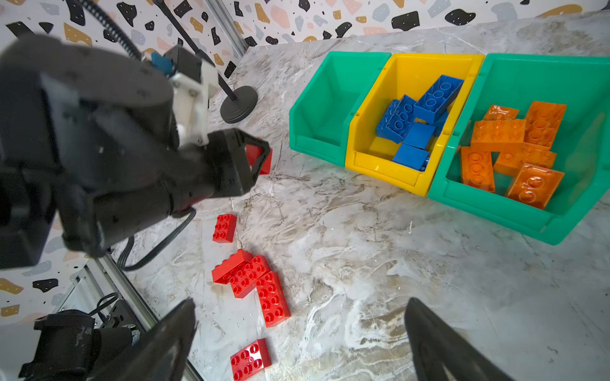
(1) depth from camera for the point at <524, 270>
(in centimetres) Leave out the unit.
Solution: 23.2
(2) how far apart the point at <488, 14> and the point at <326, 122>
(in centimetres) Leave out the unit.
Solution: 35.0
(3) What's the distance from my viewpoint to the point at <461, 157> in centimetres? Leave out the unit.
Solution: 29.0
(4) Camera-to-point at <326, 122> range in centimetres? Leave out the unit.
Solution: 43.3
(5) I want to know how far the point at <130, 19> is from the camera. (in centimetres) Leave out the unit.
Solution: 51.9
